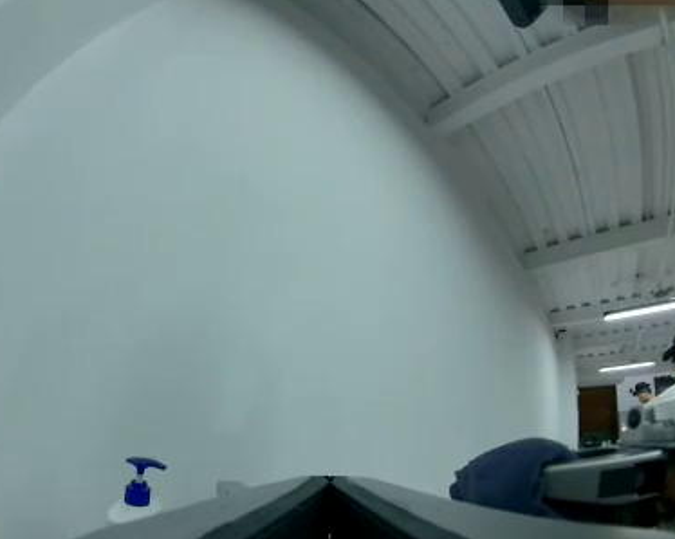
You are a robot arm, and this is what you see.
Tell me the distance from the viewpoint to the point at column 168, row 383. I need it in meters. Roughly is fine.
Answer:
approx. 0.34 m
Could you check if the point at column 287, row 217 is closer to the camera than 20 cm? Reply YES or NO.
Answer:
NO
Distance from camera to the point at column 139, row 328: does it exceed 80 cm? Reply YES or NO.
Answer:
NO
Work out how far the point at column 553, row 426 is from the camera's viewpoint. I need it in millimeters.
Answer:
approx. 2297 mm
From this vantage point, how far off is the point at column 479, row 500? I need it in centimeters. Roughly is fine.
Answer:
approx. 14 cm
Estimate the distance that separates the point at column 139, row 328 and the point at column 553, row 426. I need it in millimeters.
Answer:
approx. 3744 mm
